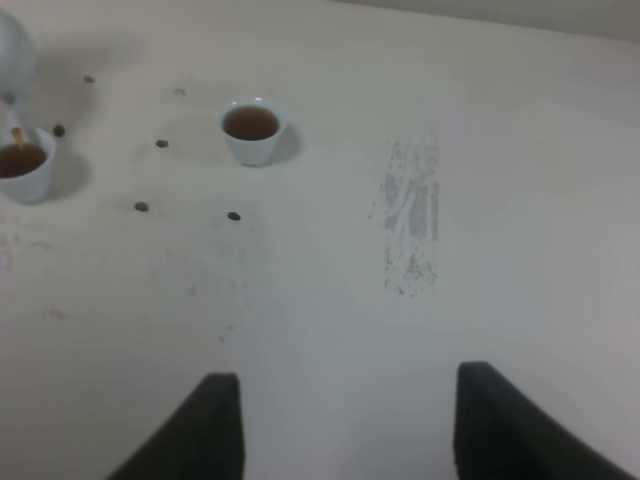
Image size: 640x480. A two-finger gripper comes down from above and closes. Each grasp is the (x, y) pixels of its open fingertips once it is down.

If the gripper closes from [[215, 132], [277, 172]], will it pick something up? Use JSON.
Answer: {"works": true}

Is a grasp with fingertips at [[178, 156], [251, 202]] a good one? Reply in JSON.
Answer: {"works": false, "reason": "misses"}

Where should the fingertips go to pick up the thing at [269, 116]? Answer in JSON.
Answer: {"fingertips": [[205, 149], [301, 144]]}

